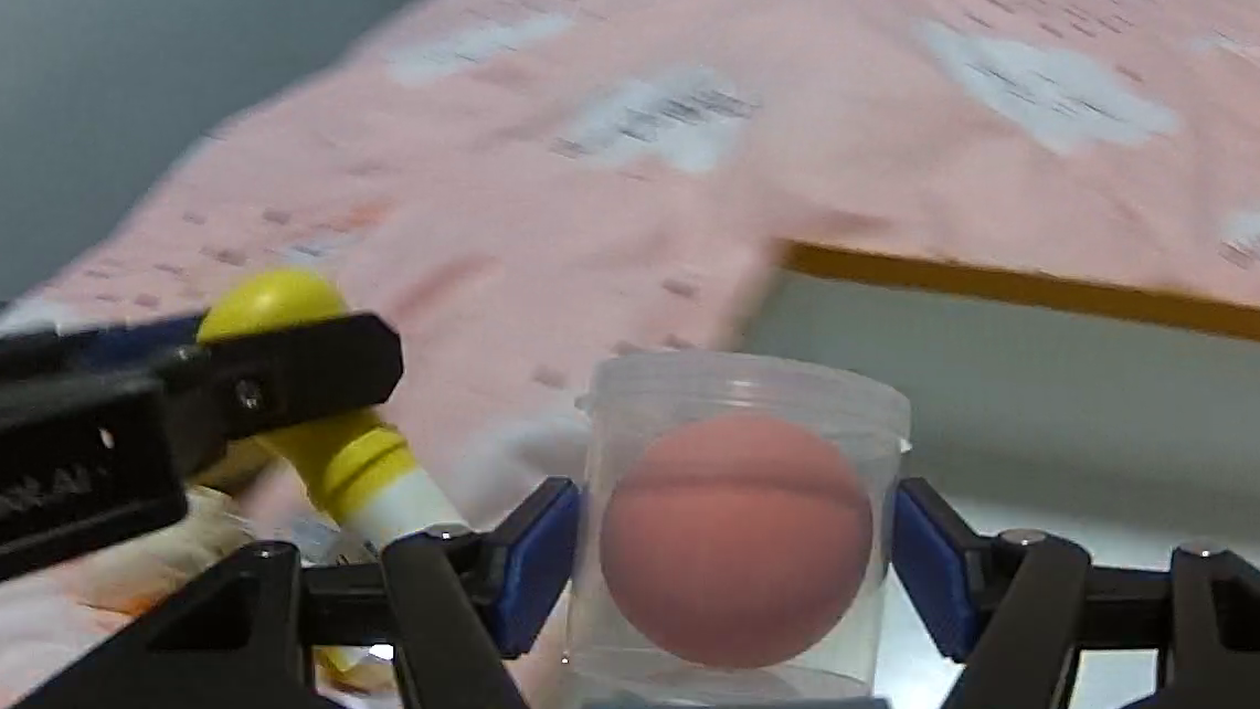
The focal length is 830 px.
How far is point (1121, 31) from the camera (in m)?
0.78
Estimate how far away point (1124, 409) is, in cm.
31.8
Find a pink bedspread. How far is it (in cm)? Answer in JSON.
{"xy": [563, 161], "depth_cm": 65.3}
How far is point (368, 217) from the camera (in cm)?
60.7
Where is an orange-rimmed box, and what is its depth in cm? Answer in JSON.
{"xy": [1134, 425], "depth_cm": 32.2}
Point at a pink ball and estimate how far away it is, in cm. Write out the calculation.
Location: (736, 540)
Opposite edges: (614, 492), (858, 589)
Apparent size = √((858 − 614)² + (589 − 492)²) = 263 px
Physical size ≈ 4.0 cm
Depth = focal length × physical size / apparent size = 830 × 4.0 / 263 = 12.6 cm
